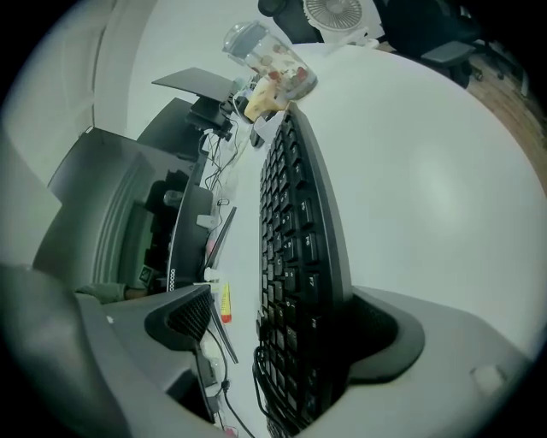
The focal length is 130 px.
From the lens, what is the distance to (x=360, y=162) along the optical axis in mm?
108

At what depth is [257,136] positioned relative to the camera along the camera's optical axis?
0.251m

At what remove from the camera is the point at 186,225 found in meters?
0.314

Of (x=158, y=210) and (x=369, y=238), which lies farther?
(x=158, y=210)

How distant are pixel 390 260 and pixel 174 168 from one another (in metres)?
0.444

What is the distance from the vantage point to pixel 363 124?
10.8 cm

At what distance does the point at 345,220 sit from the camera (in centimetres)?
11.1

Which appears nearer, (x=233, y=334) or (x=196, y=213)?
(x=233, y=334)

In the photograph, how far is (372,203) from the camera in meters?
0.096

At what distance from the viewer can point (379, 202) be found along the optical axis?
9.1 cm

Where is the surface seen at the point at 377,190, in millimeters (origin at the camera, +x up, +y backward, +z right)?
(27, -94, 91)

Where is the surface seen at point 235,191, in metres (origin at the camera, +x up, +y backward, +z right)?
(0.076, -0.322, -0.099)

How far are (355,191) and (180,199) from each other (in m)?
0.353

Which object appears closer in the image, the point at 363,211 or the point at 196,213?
the point at 363,211

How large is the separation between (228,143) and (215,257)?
0.403 meters

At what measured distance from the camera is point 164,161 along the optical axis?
0.265 meters

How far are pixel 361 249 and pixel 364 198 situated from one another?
4.6cm

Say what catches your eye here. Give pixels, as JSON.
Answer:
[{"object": "keyboard", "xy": [295, 214]}]
